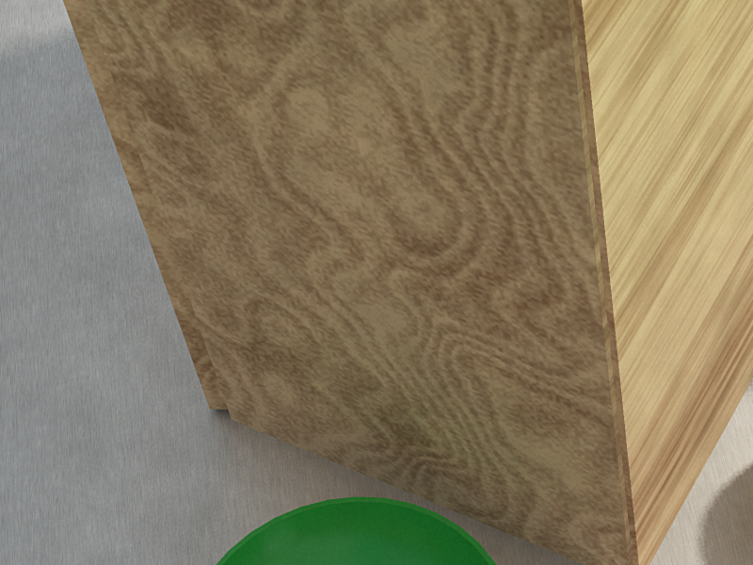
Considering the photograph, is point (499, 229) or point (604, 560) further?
point (604, 560)

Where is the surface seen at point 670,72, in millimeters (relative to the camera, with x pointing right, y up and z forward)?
(123, 87, 913)

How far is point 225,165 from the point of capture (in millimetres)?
1018

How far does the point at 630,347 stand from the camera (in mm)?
985

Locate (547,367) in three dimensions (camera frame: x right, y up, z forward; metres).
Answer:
(0.078, -0.039, 1.005)

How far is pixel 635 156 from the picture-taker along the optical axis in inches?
35.78

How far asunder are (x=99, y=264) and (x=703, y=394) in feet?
1.288

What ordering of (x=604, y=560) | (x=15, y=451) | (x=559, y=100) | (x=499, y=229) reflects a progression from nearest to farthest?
1. (x=559, y=100)
2. (x=499, y=229)
3. (x=604, y=560)
4. (x=15, y=451)

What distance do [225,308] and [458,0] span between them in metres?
0.337

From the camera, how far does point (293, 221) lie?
1.025m

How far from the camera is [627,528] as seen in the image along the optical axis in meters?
1.087

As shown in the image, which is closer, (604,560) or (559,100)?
(559,100)

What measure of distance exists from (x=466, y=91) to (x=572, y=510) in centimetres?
30.0

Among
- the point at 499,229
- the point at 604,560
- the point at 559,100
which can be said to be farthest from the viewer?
the point at 604,560

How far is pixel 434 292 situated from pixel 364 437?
0.173 meters

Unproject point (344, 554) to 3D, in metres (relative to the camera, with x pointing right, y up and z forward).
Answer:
(-0.017, -0.142, 1.145)

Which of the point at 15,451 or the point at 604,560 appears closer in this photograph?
the point at 604,560

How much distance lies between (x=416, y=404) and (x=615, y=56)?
299mm

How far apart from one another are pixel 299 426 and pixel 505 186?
31.6cm

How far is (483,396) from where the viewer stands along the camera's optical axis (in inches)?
41.63

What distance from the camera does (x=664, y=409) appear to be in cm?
106.5

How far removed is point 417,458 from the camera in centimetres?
114.4

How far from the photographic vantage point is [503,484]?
1.116 m
